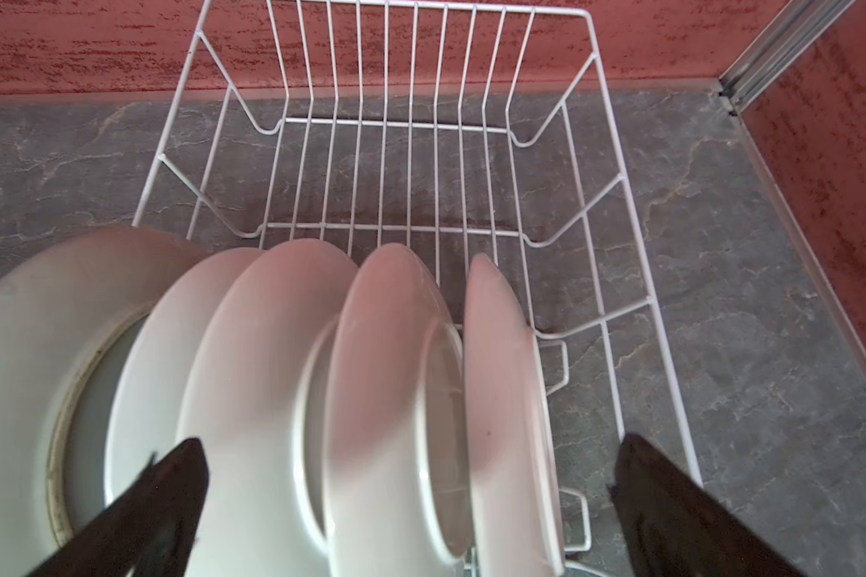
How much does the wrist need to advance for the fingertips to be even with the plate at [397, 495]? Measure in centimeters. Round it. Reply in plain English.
For the fingertips to be even with the plate at [397, 495], the arm must advance 4cm.
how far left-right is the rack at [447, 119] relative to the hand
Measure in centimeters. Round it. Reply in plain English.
The lateral shift required before the jaws line up with the rack at [447, 119] is 4cm right.
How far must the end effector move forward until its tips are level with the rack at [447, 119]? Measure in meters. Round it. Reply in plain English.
The forward distance from the fingertips along the gripper's axis to the rack at [447, 119] is 0.39m.
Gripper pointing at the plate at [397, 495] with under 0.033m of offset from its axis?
no
